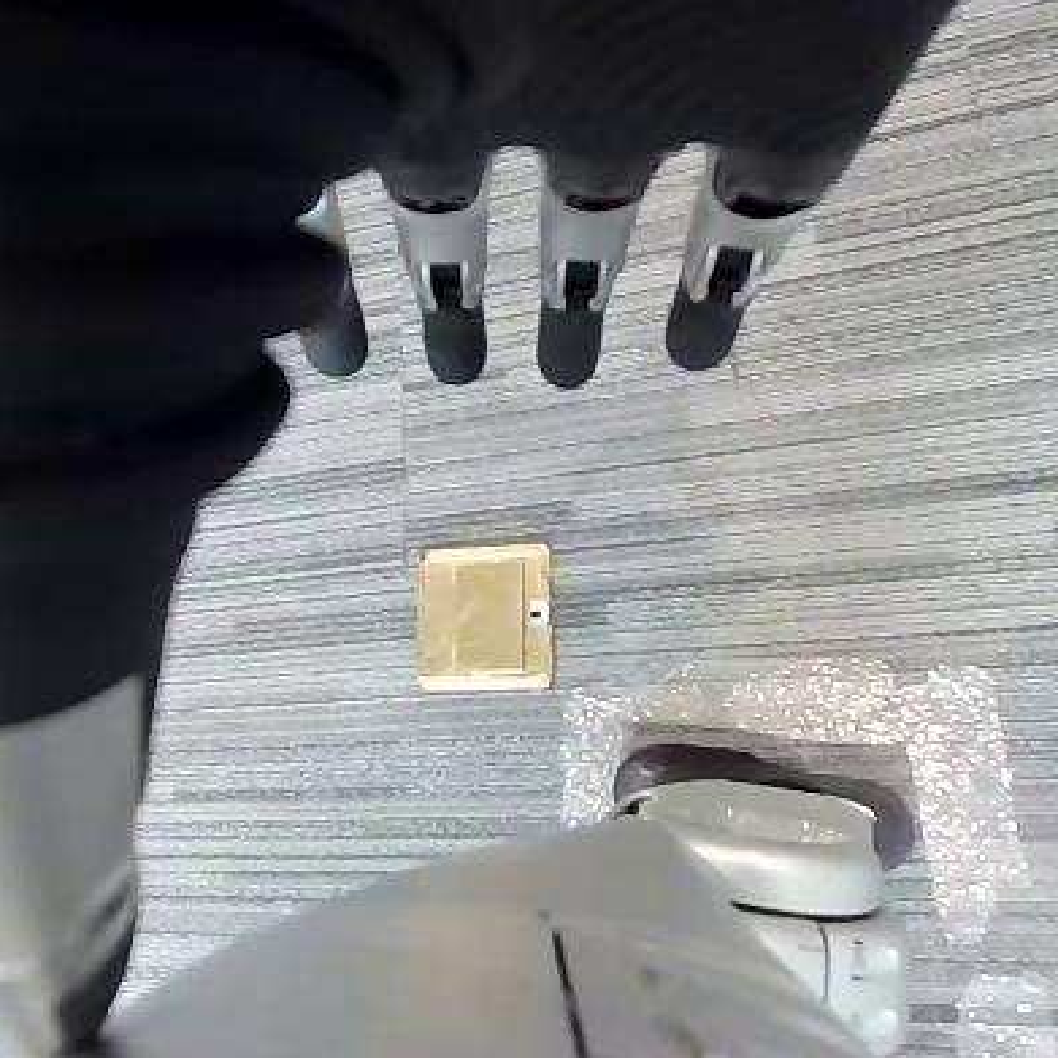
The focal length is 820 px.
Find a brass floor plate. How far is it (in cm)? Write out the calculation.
Pixel: (488, 618)
Opposite edges: (484, 545), (484, 688)
Apparent size = 688 - 545 = 143 px
Real size ~ 11.1 cm
Depth = focal length * real size / apparent size = 820 * 11.1 / 143 = 63.7 cm
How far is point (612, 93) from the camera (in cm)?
7.6
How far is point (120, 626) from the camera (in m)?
0.07
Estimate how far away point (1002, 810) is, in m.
0.53
